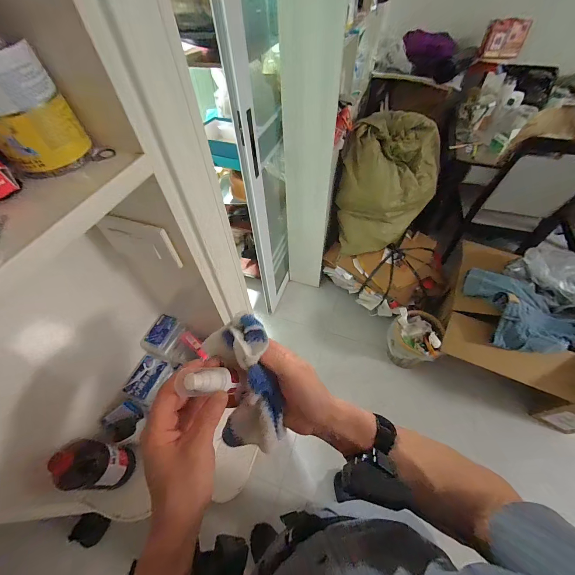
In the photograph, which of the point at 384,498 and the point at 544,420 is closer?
the point at 384,498

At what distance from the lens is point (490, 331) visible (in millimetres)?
1248

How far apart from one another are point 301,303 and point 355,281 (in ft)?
1.277

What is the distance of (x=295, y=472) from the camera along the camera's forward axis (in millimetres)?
1293

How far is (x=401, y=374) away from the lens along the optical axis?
5.293 feet

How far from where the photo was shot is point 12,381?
0.372m

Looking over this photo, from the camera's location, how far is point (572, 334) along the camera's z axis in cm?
118.8

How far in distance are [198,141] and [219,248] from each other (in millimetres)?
157

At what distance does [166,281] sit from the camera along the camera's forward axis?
1.982ft

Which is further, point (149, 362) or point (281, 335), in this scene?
point (281, 335)

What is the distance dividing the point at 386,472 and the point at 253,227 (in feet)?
3.377

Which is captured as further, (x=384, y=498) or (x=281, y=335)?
(x=281, y=335)

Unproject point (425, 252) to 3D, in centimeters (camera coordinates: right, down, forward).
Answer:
(84.3, -21.3, 162.6)

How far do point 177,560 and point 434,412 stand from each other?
1.723m

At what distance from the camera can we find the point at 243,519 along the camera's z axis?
4.000ft

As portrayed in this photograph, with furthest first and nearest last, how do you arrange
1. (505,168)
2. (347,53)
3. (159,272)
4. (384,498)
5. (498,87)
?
(498,87) → (505,168) → (347,53) → (159,272) → (384,498)

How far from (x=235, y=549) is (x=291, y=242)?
161.8 centimetres

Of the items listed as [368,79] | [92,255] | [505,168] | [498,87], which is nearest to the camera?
[92,255]

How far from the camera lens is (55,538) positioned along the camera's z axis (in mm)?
1227

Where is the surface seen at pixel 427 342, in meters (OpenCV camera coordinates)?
(0.695, 0.272, 1.323)

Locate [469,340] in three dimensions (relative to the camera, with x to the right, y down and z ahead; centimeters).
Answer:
(91.5, 26.5, 134.2)

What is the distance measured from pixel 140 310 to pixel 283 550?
1.565 feet

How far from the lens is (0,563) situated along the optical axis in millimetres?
1163
